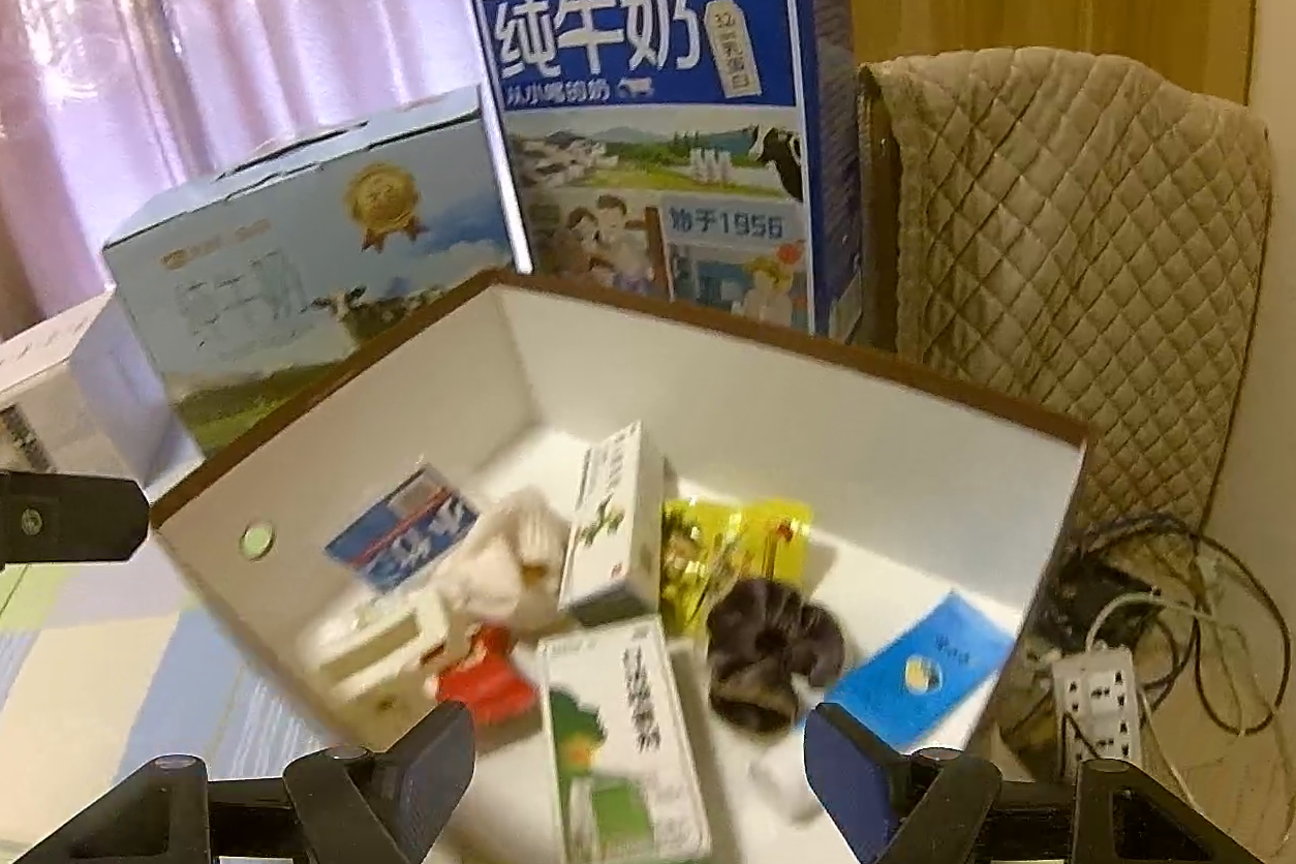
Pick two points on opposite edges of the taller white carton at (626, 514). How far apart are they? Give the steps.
Real size ≈ 4.6 cm
Endpoints: (572, 511), (659, 517)
Apparent size = sqrt((659 - 572)^2 + (517 - 511)^2) = 87 px
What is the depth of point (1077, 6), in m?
0.441
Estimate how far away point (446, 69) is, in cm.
118.2
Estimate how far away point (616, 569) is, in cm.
34.4
